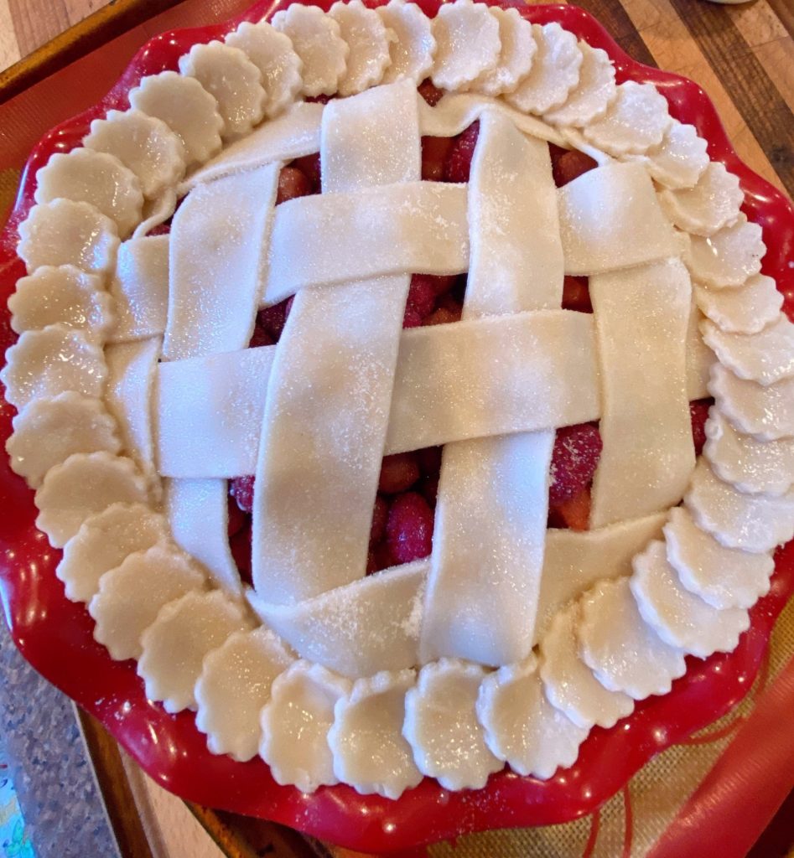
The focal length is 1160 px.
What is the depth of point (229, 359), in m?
0.396
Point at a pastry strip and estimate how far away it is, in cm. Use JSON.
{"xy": [338, 364], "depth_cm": 38.6}
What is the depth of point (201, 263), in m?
0.411
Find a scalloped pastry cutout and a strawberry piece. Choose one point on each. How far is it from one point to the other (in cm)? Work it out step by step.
Scalloped pastry cutout: at (239, 690), depth ≈ 39.5 cm
Strawberry piece: at (573, 461), depth ≈ 39.4 cm
Difference across the image ≈ 13.8 cm
Depth difference = 39.5 − 39.4 = 0.1 cm
Straight-line distance = √(difference across the image² + depth difference²) = √(13.8² + 0.1²) = 13.8 cm
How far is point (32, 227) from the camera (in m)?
0.427
